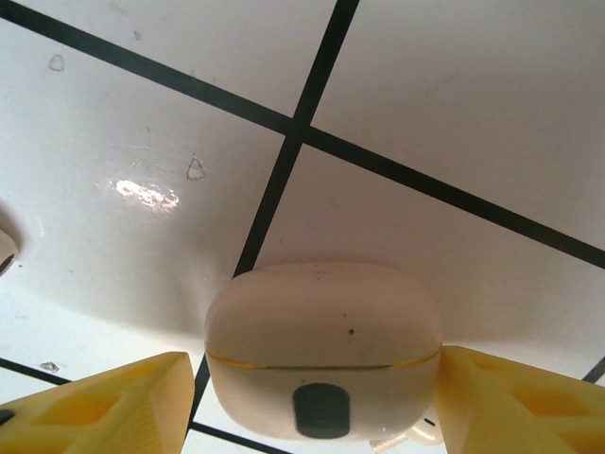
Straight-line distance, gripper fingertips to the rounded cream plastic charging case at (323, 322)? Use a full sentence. The gap between the jaw tips and the rounded cream plastic charging case at (323, 322) is about 0.023 metres.
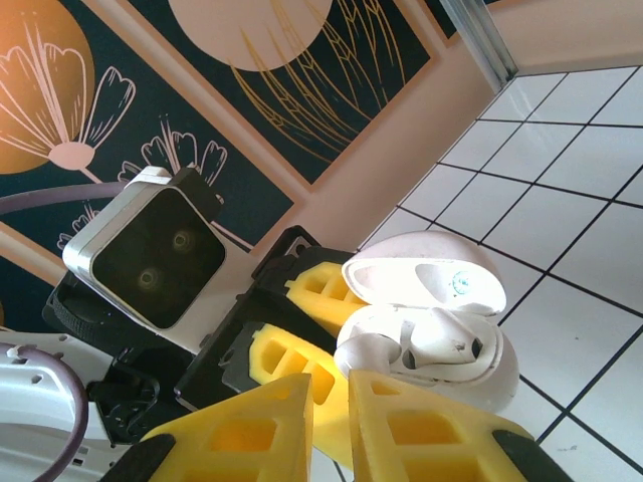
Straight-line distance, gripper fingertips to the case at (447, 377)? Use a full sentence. The gap between the jaw tips and the case at (447, 377) is about 0.045 metres.
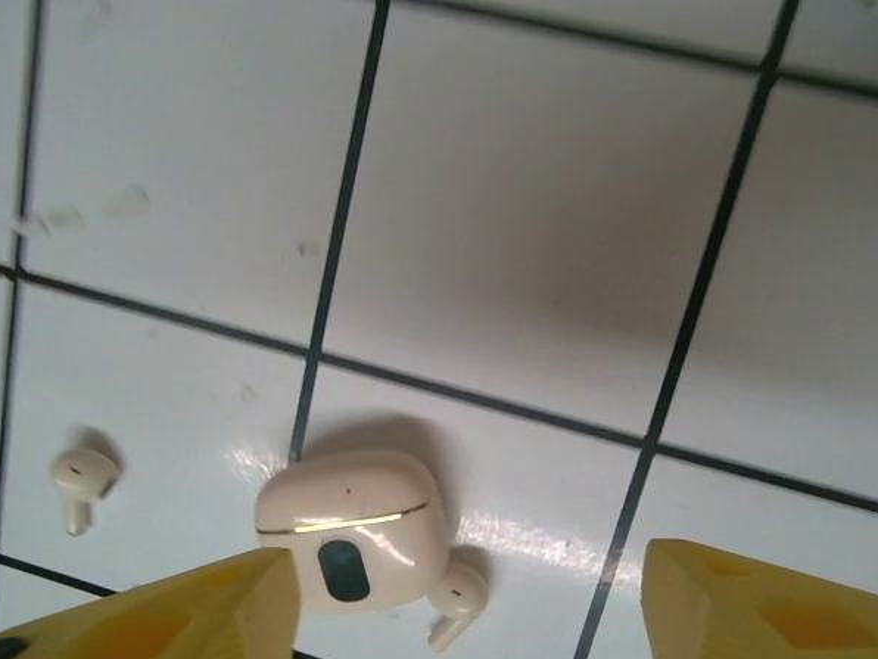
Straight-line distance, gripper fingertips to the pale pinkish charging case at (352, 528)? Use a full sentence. The gap between the jaw tips and the pale pinkish charging case at (352, 528) is about 0.069 metres.
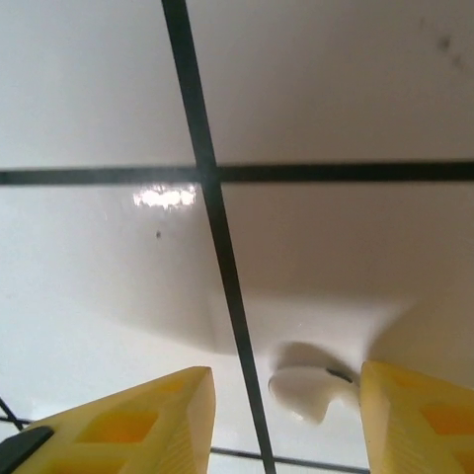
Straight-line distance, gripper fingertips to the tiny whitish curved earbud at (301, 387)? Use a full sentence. The gap between the jaw tips and the tiny whitish curved earbud at (301, 387) is about 0.006 metres.
